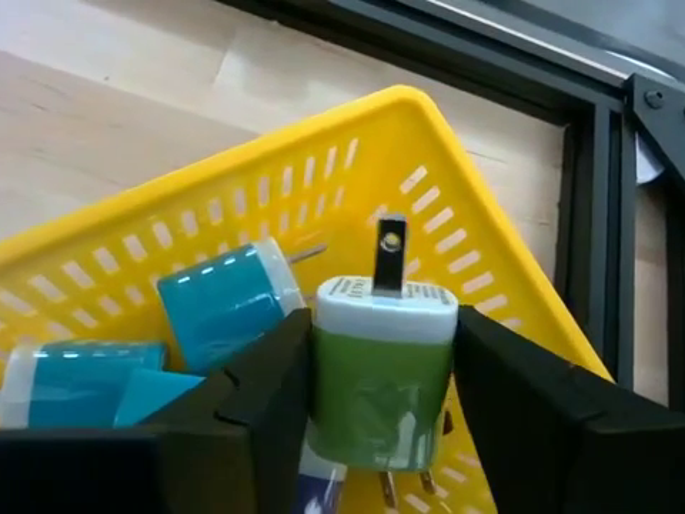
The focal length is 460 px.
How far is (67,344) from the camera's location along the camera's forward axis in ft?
0.35

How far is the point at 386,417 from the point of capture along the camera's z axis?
8.9cm

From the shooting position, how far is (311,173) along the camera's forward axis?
12.8 centimetres

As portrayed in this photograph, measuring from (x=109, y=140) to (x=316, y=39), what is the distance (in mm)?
90

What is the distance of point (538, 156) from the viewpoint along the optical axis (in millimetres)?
199

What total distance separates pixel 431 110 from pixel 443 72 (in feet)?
0.28

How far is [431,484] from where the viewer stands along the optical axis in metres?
0.13

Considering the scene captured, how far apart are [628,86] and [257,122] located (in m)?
0.16

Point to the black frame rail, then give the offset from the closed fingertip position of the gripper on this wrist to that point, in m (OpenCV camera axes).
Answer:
(607,214), offset (0.090, -0.034, 0.067)

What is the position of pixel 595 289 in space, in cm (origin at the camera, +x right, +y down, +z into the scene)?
(9.2, 1.2, 16.6)

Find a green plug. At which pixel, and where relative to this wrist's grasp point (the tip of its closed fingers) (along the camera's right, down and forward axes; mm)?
(378, 377), offset (-5, 5, -22)

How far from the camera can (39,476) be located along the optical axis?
0.04 meters

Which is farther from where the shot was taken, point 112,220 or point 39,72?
point 39,72

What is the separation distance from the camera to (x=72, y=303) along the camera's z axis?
0.374ft

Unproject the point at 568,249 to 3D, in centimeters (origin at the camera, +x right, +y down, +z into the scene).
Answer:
(9.0, -0.3, 18.2)

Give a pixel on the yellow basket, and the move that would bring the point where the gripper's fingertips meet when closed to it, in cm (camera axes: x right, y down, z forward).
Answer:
[493, 243], offset (2.8, -2.1, 1.1)

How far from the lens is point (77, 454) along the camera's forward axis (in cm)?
3.5

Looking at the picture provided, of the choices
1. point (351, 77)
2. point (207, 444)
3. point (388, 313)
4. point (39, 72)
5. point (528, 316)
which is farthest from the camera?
point (351, 77)

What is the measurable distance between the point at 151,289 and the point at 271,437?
74 millimetres
